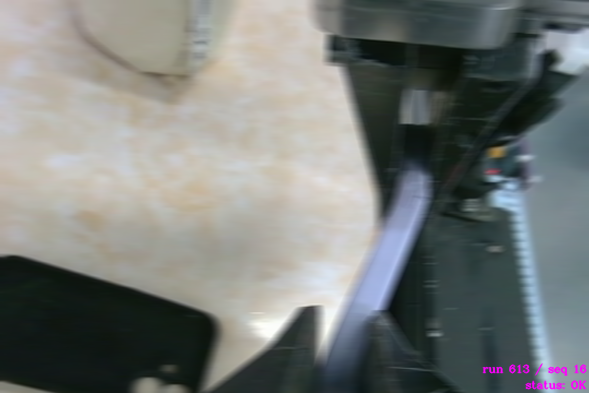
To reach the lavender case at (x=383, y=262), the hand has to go right.
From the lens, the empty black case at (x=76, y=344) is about 0.30 meters away.
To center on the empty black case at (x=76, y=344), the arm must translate left.
